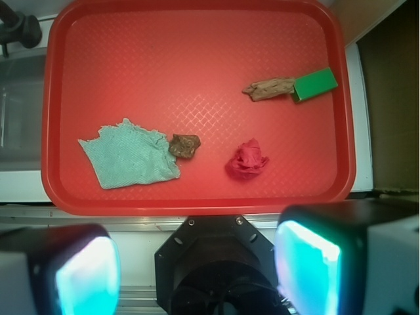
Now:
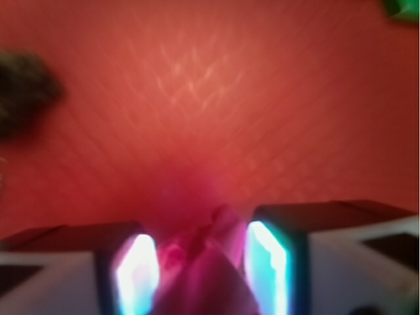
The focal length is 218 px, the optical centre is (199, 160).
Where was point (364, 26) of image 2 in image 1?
[284, 105]
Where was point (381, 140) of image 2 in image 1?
[297, 140]
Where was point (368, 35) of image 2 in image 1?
[286, 108]
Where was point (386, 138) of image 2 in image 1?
[299, 139]
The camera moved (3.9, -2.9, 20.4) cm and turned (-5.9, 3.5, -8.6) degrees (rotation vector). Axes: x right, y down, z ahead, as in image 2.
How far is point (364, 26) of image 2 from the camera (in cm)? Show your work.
Match in image 1: (284, 105)
Lens distortion: too large to triangulate
Depth ≈ 8.4 cm
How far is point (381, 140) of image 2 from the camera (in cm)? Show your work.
Match in image 1: (297, 140)
Lens distortion: too large to triangulate
Depth ≈ 8.9 cm
